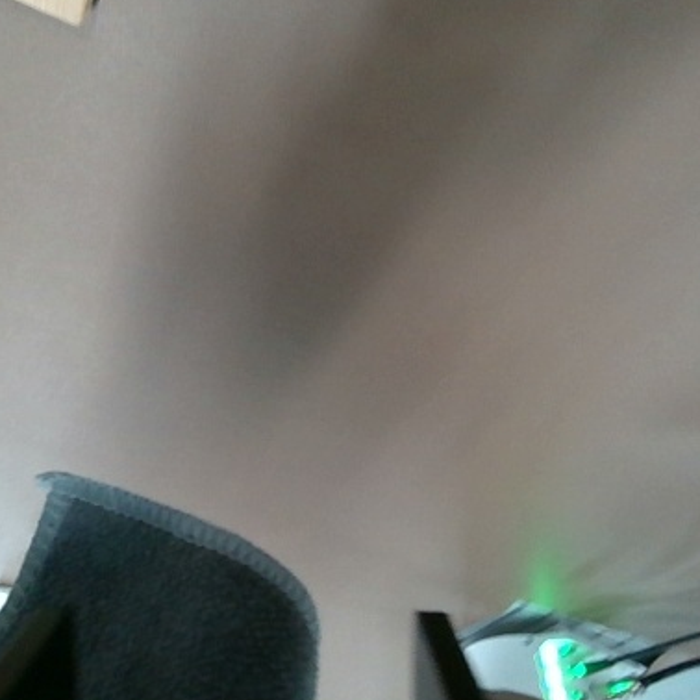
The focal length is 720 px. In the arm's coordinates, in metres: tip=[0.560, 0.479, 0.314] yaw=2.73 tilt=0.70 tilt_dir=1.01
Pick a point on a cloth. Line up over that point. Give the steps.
Cloth: at (173, 669)
Going straight down, the gripper lands at: (248, 636)
Error right in the picture: about -0.014 m
Error up in the picture: about 0.008 m, after correcting for the viewing angle (in raw pixels, the point is below the landing spot)
Picture right, in the arm's axes = (cos(yaw), sin(yaw)) = (cos(2.73), sin(2.73)) = (-0.916, 0.400)
Picture up, in the arm's axes = (-sin(yaw), cos(yaw)) = (-0.400, -0.916)
Move = error right * picture right + error up * picture up = -0.014 * (-0.916, 0.400) + 0.008 * (-0.400, -0.916) = (0.010, -0.013) m
New position = tip + move = (0.560, 0.479) + (0.010, -0.013) = (0.570, 0.466) m
Length of the move = sqrt(0.010^2 + (-0.013)^2) = 0.016 m
Lined up to begin with (within 0.02 m)? 0.016 < 0.02, so yes
